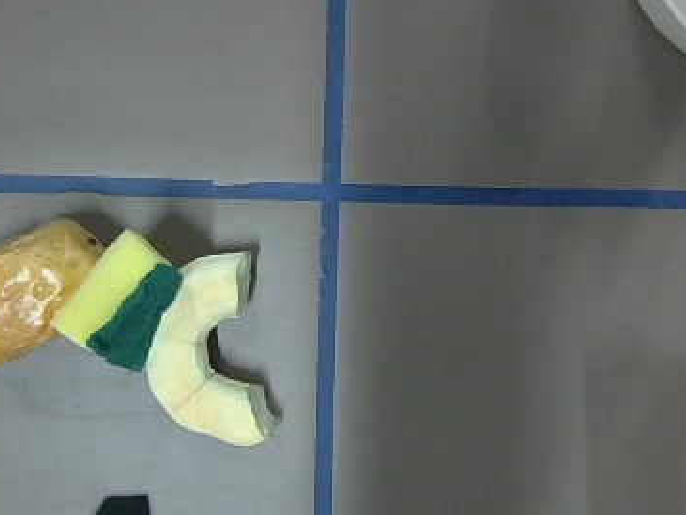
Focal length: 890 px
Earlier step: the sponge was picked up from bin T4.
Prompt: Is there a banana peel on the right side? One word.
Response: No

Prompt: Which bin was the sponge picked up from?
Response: The sponge was picked up from bin T4.

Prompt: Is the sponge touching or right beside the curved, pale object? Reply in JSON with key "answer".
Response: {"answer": "yes"}

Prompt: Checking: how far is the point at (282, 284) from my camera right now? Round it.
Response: Around 48 centimeters

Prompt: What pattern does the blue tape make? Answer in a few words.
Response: a cross of intersecting lines

